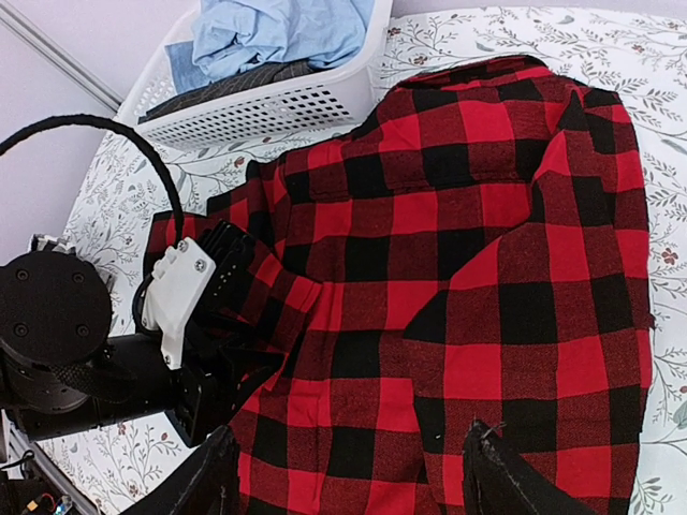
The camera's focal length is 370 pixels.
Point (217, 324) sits 27.9 centimeters from the camera.
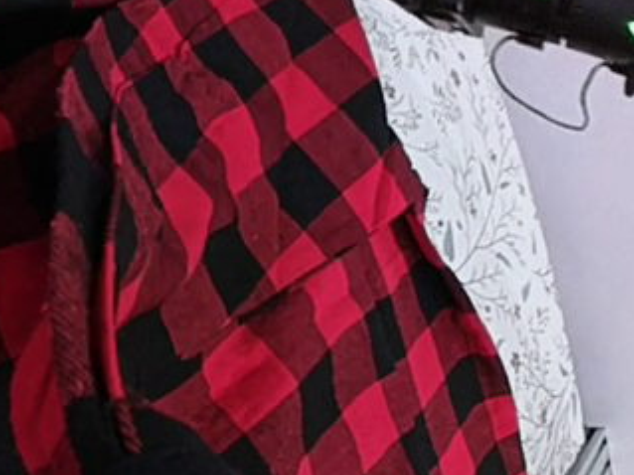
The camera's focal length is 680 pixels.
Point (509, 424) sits 49.3 centimeters from the camera.
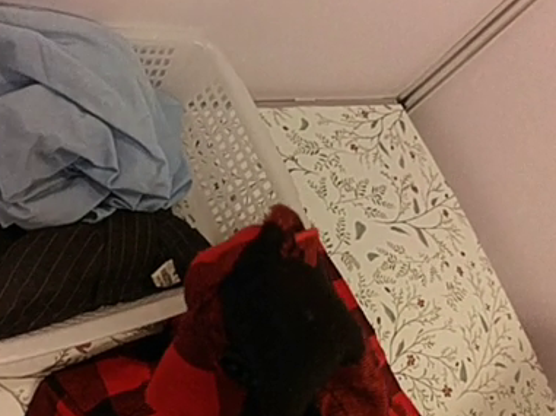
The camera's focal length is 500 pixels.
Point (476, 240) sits 81.2 centimeters from the camera.
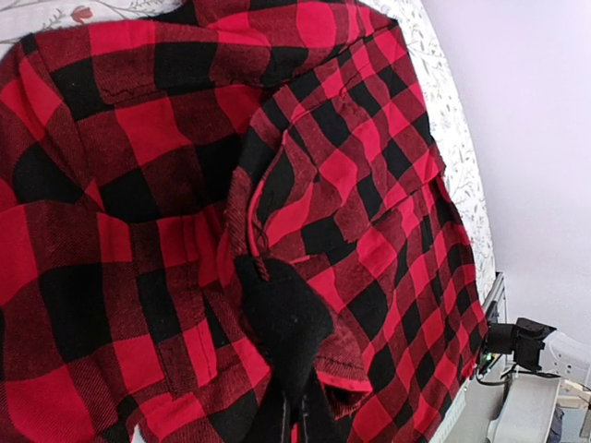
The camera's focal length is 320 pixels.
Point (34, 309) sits 9.9 centimeters from the camera.
